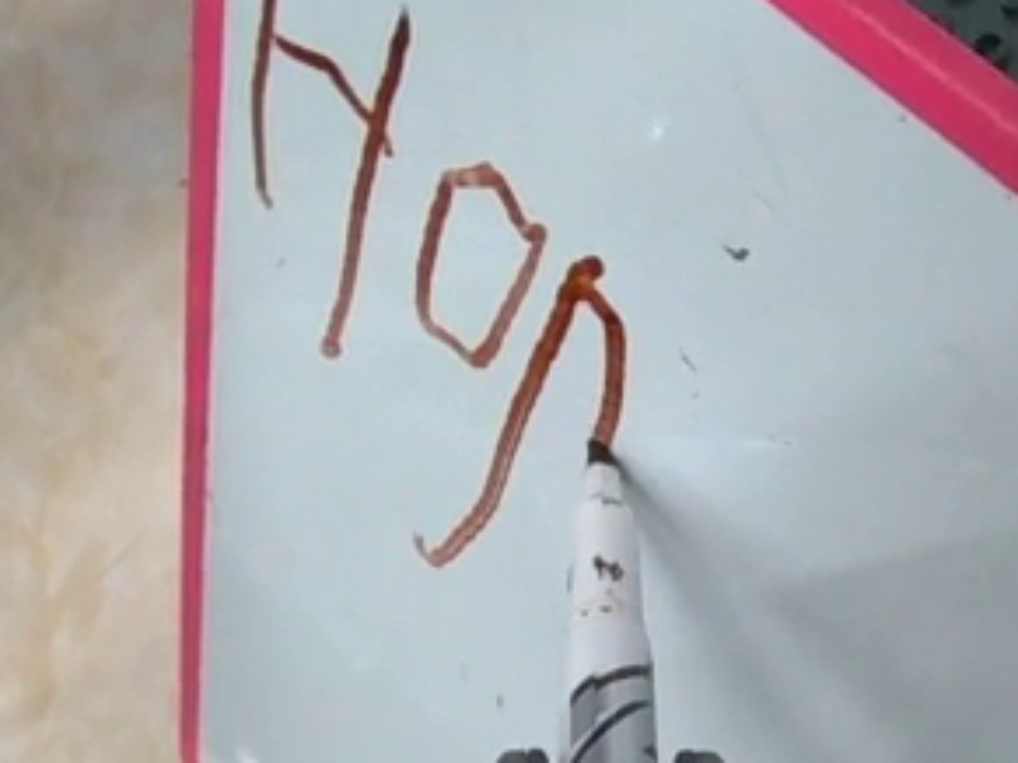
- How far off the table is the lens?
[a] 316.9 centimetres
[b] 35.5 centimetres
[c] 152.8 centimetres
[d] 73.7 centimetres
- b
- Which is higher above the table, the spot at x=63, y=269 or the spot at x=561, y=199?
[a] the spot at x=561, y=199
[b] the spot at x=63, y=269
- a
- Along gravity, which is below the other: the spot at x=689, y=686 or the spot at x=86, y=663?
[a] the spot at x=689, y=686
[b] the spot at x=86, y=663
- b
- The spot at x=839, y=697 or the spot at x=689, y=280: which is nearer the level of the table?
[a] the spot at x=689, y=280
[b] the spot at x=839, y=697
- b
